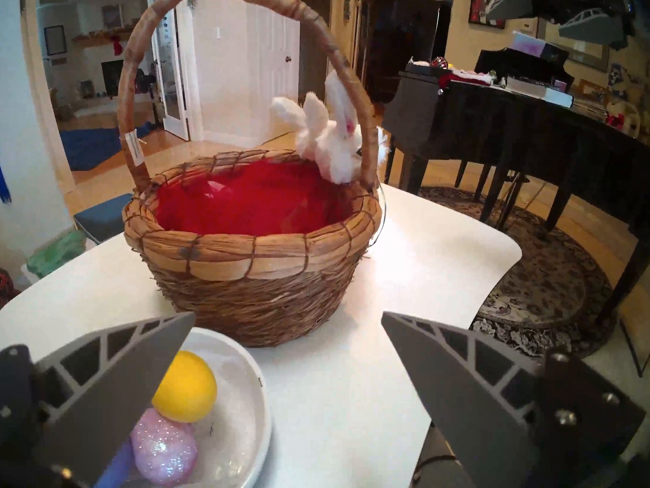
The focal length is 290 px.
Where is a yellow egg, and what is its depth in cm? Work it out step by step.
Location: (186, 395)
Opposite edges: (173, 420), (204, 361)
Span in pixels = sqrt((204 - 173)**2 + (420 - 361)**2) = 67 px
Physical span ~ 3.7 cm
Distance from the camera = focal length * physical span / span in pixels = 290 * 3.7 / 67 = 16.0 cm
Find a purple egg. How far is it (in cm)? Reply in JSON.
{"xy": [114, 475], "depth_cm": 12.5}
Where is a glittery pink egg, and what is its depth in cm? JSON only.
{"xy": [165, 447], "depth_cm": 14.9}
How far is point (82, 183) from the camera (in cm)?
251.2
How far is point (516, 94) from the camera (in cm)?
86.7
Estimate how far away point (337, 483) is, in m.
0.177
